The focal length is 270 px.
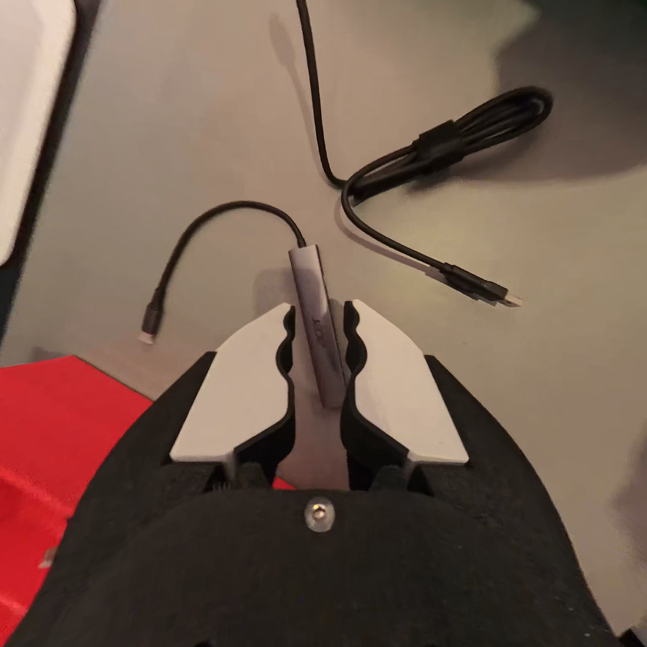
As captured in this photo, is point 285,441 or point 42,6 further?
point 42,6

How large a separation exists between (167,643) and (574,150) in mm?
265

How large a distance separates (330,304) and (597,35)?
221 mm

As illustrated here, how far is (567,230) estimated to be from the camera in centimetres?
17.5

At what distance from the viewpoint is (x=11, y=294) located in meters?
0.233

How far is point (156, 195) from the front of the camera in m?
0.204

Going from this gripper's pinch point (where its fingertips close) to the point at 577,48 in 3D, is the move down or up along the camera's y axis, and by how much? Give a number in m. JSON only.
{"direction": "up", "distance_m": 0.152}

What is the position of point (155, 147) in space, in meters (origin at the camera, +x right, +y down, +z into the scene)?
(-0.123, -0.128, 0.198)

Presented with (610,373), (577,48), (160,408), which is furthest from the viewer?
(610,373)

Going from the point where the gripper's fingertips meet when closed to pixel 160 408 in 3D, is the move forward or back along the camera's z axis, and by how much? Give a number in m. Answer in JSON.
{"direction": "back", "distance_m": 0.071}

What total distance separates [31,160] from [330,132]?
0.228m

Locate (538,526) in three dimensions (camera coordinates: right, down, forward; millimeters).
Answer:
(41, 39, 52)

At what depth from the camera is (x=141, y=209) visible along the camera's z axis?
20.7 cm

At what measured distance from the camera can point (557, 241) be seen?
0.581 feet

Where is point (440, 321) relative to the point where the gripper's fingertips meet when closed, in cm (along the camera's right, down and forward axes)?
(8.5, 0.7, 5.1)

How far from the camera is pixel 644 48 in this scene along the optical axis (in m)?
0.155

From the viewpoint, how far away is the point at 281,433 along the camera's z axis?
0.234 feet

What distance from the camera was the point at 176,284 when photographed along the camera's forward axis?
8.41 inches

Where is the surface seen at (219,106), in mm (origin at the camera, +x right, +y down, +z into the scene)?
(-72, -150, 188)

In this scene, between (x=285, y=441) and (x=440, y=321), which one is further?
(x=440, y=321)

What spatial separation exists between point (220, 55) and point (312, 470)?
0.312m

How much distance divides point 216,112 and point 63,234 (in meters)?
0.156

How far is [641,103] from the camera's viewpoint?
0.523 feet

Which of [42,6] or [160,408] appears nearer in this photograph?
[160,408]

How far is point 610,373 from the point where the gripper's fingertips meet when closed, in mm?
207

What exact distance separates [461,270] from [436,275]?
0.083 ft

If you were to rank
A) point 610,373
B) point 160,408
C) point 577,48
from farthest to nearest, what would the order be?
1. point 610,373
2. point 577,48
3. point 160,408
